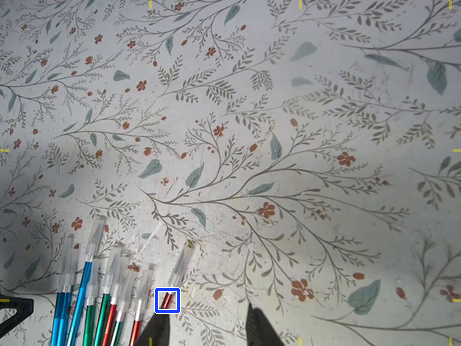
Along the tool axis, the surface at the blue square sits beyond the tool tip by ninety-seven millimetres.
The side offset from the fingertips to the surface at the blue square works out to forty-six millimetres to the left.
